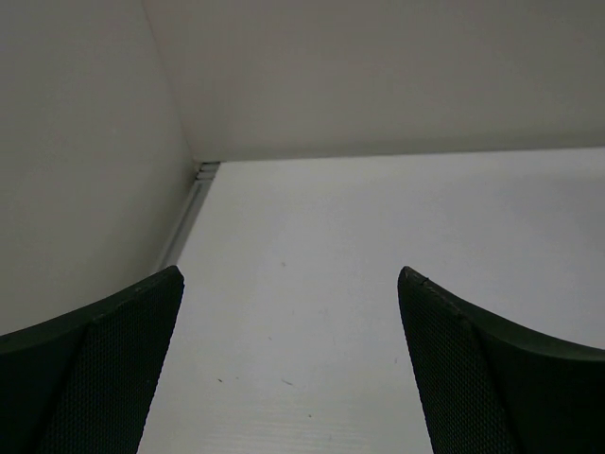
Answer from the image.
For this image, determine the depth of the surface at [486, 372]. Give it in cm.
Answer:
Depth: 7.6 cm.
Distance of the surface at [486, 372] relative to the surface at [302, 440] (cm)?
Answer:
About 31.5 cm, straight-line.
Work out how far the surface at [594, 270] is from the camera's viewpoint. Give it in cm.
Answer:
About 45.8 cm from the camera.
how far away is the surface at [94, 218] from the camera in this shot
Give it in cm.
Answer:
46.3 cm, roughly.
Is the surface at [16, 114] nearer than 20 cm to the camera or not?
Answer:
No.
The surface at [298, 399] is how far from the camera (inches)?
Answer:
Somewhere near 14.6 in.
